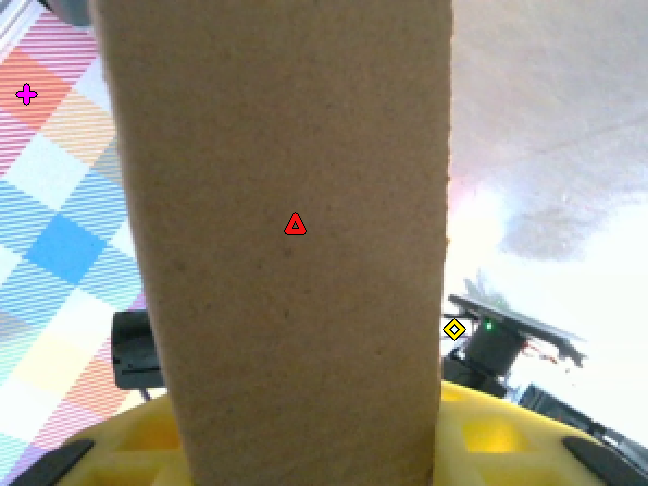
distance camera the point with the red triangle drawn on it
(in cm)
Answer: 5.3
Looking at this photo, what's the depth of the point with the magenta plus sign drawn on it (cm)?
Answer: 59.4
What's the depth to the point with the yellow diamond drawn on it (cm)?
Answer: 59.4
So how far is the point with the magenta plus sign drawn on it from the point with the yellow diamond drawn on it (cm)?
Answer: 73.3
